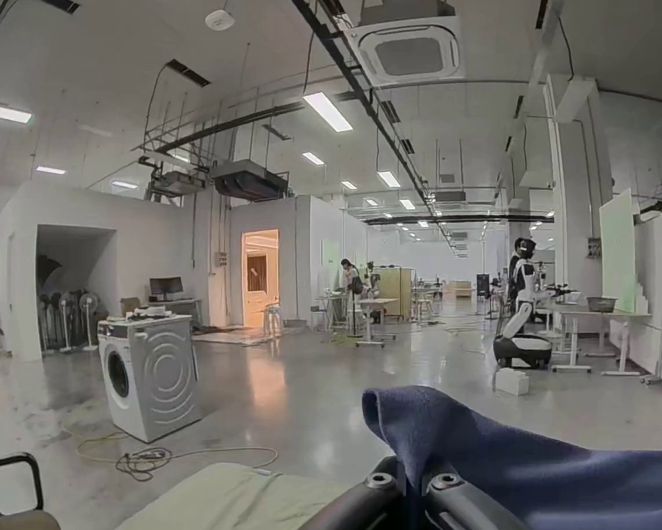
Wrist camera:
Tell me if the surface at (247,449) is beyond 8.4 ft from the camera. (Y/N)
N.
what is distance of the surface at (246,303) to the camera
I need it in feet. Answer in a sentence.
Relative to the camera, the surface at (246,303) sits at a depth of 24.4 ft.
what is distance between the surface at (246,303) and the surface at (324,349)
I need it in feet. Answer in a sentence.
A straight line from the surface at (246,303) to the surface at (324,349) would be 9.6 ft long.
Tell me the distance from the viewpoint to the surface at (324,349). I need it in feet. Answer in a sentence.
The distance between the lens and the surface at (324,349) is 17.1 ft.
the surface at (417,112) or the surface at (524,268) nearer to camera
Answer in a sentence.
Between the surface at (524,268) and the surface at (417,112), the nearer to the camera turns out to be the surface at (524,268).
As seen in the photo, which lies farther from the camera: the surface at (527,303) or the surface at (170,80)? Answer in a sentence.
As for the surface at (527,303) and the surface at (170,80), the farther away is the surface at (170,80).
